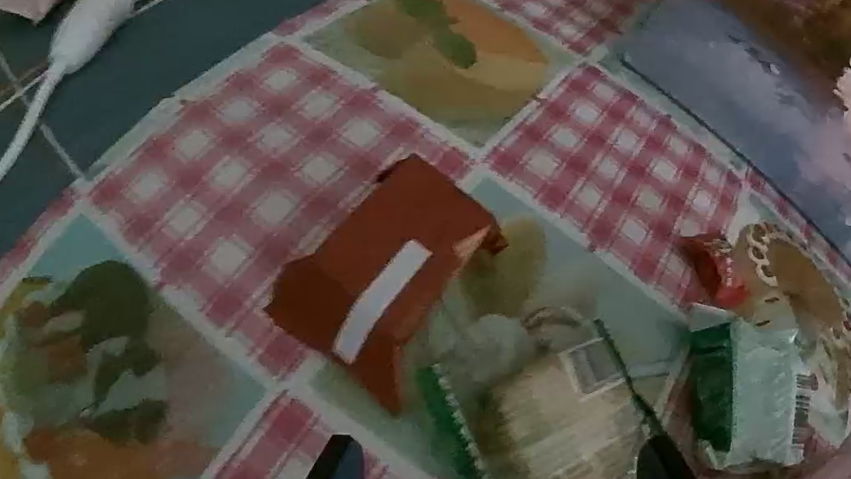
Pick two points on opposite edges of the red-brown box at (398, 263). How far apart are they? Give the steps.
Real size ≈ 7.3 cm
Opposite edges: (329, 355), (457, 187)
Apparent size = sqrt((457 - 329)^2 + (355 - 187)^2) = 211 px
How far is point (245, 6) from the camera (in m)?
0.212
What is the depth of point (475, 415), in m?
0.168
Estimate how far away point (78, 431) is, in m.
0.123
